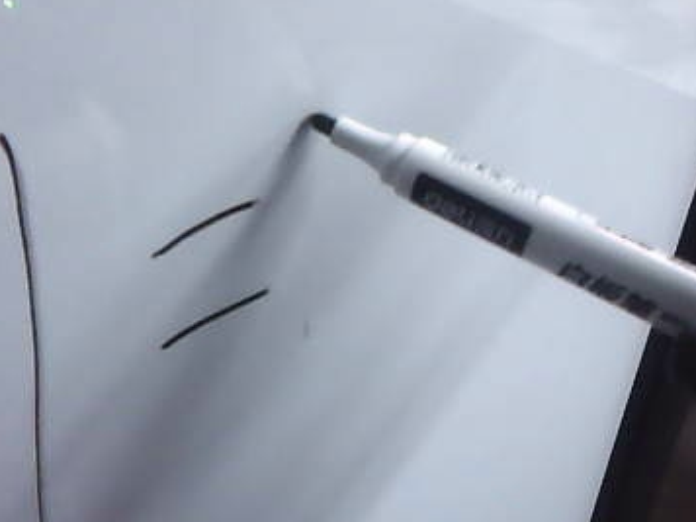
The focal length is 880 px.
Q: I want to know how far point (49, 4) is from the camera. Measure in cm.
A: 16.4 cm
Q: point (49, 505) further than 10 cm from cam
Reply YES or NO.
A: YES
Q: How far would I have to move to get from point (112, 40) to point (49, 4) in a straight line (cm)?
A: 1.4 cm
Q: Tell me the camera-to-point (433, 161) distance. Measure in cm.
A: 18.9 cm
